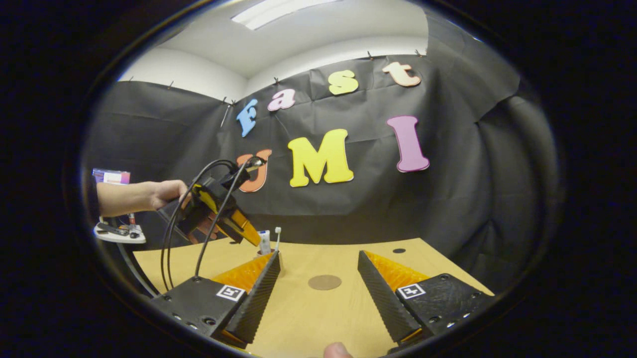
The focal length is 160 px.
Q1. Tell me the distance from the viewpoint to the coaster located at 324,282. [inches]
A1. 14.7 in

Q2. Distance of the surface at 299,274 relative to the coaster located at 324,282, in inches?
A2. 3.9 in

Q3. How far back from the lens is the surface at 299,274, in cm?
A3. 43.5 cm

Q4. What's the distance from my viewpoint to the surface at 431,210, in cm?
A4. 60.3 cm

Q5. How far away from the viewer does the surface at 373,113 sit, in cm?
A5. 74.5 cm

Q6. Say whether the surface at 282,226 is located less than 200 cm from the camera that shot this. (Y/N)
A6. Y

